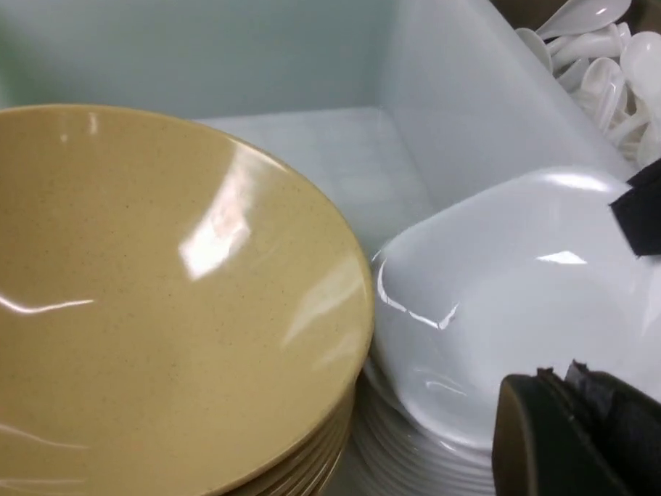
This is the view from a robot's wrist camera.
**Question:** Which is nearer in depth, the surface at x=129, y=285 or the surface at x=358, y=147?
**Answer:** That's the surface at x=129, y=285.

**Question:** Measure how far the surface at x=384, y=46 and the surface at x=401, y=248 are from each other.
**Answer:** Close to 0.353 m.

**Question:** How far from the camera would you say the surface at x=598, y=38 is?
**Answer:** About 0.636 m.

**Question:** Quick one: depth of the surface at x=491, y=206?
**Answer:** 0.317 m, roughly.

